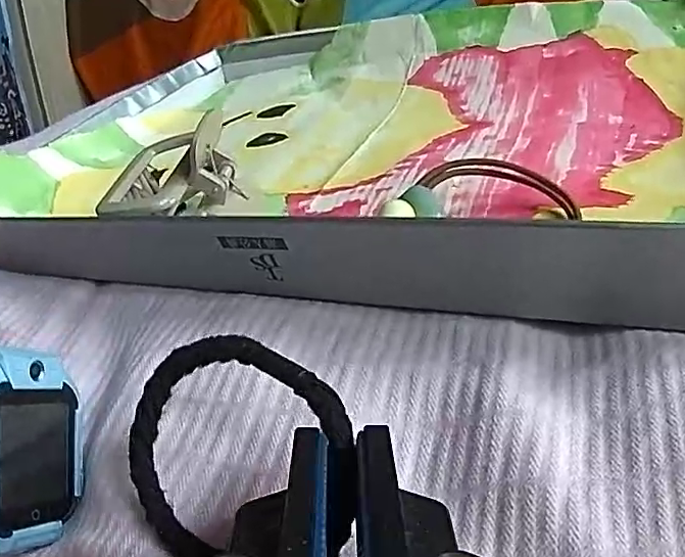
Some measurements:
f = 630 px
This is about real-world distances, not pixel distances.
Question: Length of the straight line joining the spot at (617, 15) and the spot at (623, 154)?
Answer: approx 0.134 m

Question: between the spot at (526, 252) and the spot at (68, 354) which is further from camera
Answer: It's the spot at (68, 354).

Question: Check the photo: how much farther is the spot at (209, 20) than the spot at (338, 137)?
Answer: Approximately 0.909 m.

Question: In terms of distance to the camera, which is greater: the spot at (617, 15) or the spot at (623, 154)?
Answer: Looks like the spot at (617, 15).

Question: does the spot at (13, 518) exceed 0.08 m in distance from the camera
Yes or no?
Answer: Yes.

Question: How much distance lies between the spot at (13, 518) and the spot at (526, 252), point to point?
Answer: Approximately 0.140 m.

